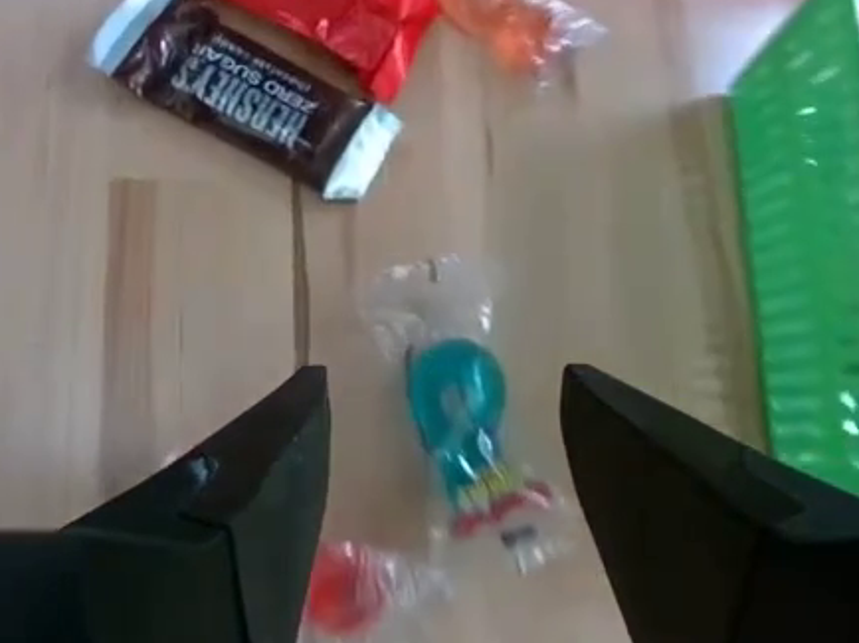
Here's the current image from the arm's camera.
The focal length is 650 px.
Query: Relative to the dark wrapper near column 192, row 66, does the gripper go away from or toward it when sliding slightly left in the camera's view?
A) away from
B) toward
Result: B)
Query: If the gripper needs to retreat from the dark wrapper, does it go right or left from the camera's viewpoint?
A) right
B) left
Result: A)
